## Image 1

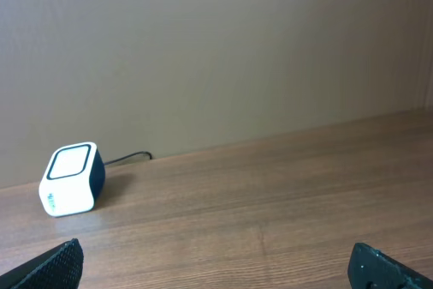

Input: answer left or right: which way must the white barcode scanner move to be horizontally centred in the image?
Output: right
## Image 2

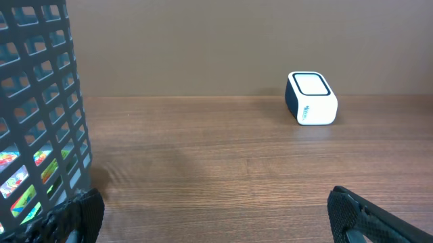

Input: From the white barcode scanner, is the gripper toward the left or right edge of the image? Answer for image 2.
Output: left
